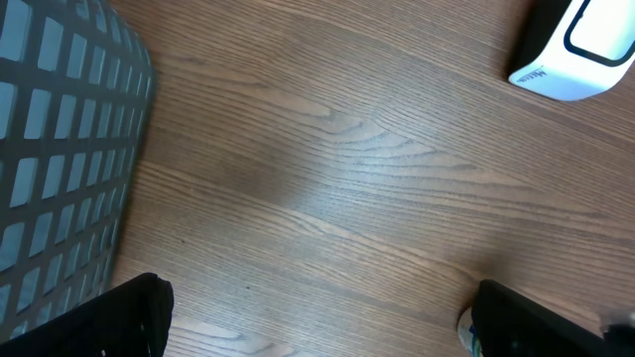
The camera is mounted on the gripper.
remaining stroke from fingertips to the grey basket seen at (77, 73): 12.4 cm
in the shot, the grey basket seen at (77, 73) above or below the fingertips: Above
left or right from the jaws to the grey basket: Left
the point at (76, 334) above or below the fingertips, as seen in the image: Below
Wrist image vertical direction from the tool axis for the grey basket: Up
